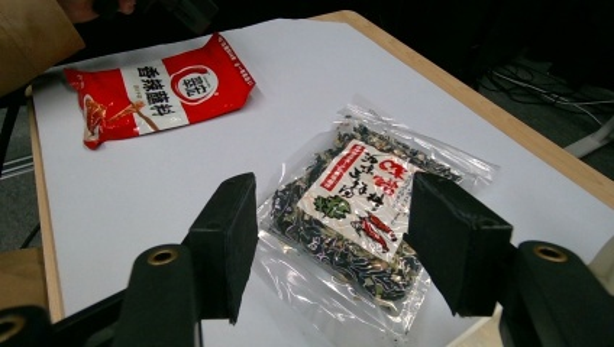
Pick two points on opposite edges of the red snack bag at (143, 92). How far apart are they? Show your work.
Physical size ≈ 20.7 cm
Endpoints: (81, 108), (244, 67)
Size in pixels = √((244 − 81)² + (108 − 67)²) = 168 px
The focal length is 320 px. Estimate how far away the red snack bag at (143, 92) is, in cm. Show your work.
Depth = focal length × physical size ÷ size in pixels = 320 × 20.7 ÷ 168 = 39.4 cm
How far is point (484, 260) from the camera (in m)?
0.07
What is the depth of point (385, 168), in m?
0.34
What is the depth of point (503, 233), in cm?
6.8
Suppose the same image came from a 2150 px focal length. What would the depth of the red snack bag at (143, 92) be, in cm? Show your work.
Depth = focal length × physical size ÷ size in pixels = 2150 × 20.7 ÷ 168 = 264.9 cm
